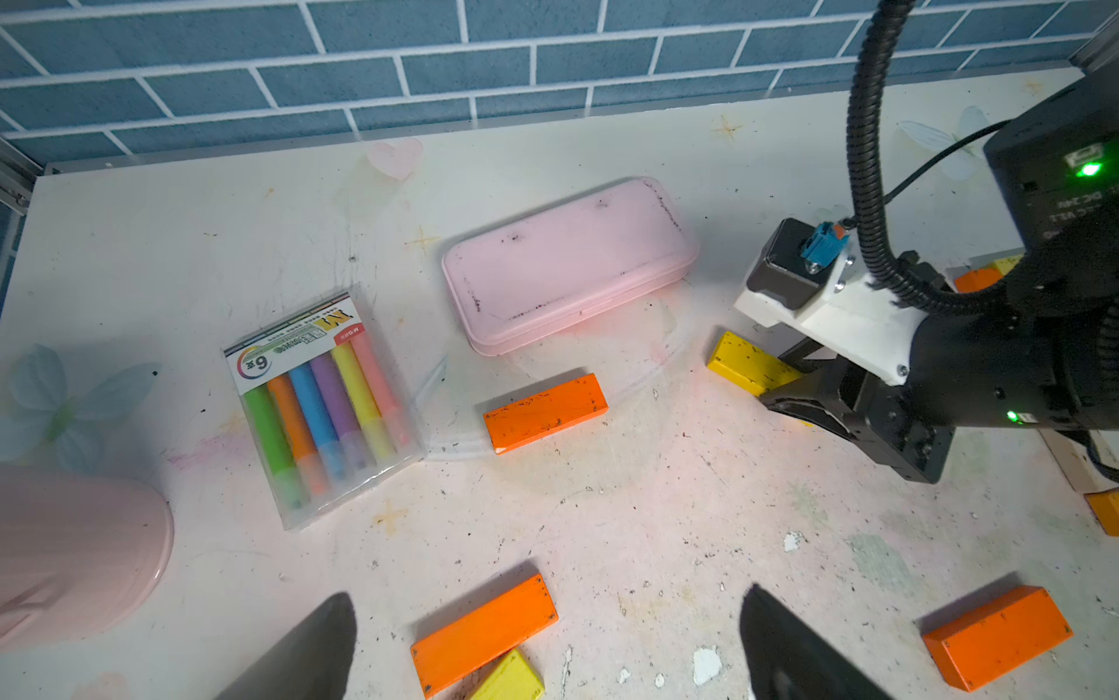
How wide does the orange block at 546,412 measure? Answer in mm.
30 mm
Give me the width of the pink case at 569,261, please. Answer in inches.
3.7 in
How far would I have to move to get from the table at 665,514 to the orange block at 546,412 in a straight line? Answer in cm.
10.9 cm
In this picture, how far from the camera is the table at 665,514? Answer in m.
0.281 m
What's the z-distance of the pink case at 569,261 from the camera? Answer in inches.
12.2 in
